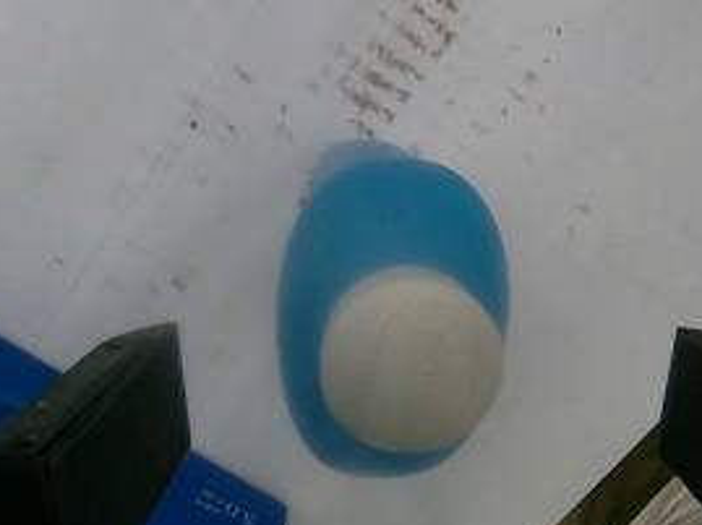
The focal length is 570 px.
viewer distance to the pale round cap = 9 centimetres
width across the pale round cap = 3 centimetres
